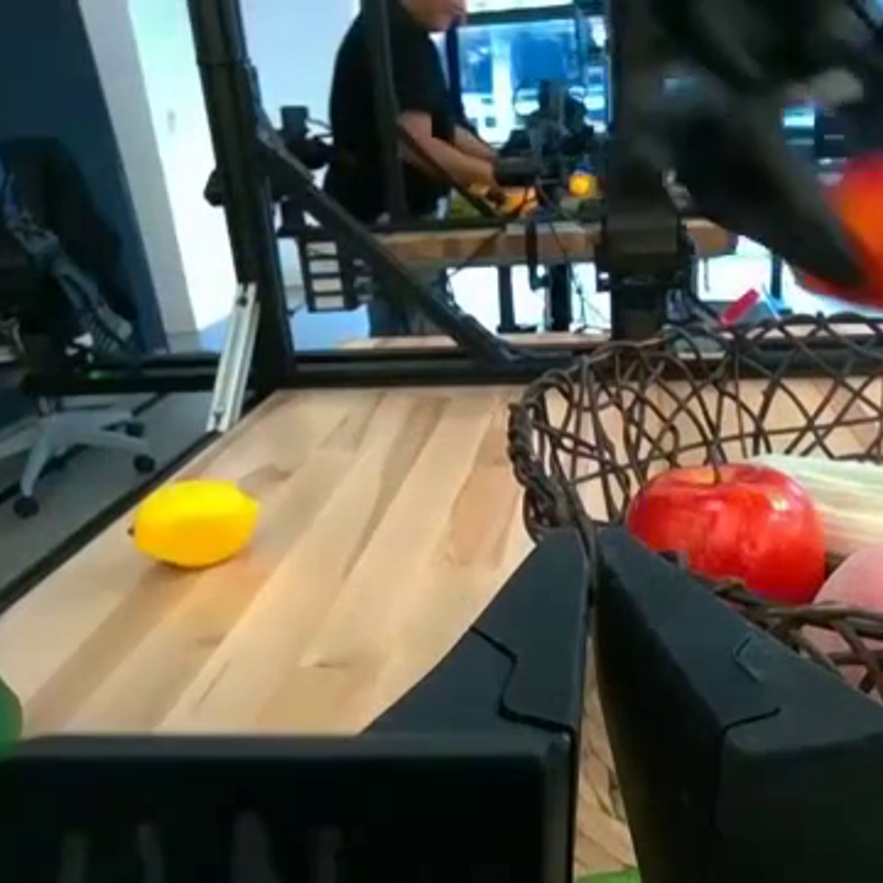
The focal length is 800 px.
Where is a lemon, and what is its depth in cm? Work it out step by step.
Pixel: (194, 523)
Edges: (133, 524), (253, 524)
Size in pixels = 253 - 133 = 120 px
Physical size ≈ 6.6 cm
Depth = focal length · physical size / size in pixels = 800 · 6.6 / 120 = 44.0 cm
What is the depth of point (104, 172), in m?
3.653
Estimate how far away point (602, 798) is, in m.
0.287
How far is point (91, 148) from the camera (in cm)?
359.1
